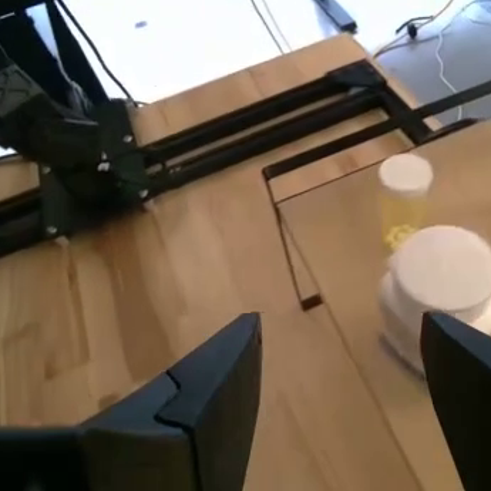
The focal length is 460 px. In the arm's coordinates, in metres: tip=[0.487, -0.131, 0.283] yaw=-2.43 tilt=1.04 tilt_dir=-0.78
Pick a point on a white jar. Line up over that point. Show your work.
White jar: at (441, 285)
Going straight down, the gripper lands: below the image
Error right in the image ≈ 0.035 m
Error up in the image ≈ 0.045 m
Image right, in the arm's axes = (cos(yaw), sin(yaw)) = (cos(-2.43), sin(-2.43)) = (-0.757, -0.653)
Image up, in the arm's axes = (-sin(yaw), cos(yaw)) = (0.653, -0.757)
Move = error right × image right + error up × image up = 0.035 × (-0.757, -0.653) + 0.045 × (0.653, -0.757) = (0.003, -0.057) m
Goal = tip + move = (0.487, -0.131) + (0.003, -0.057) = (0.490, -0.188) m
Distance to move = √(0.003² + (-0.057)²) = 0.057 m
Lined up already (within 0.02 m)? 0.057 ≥ 0.02, so no
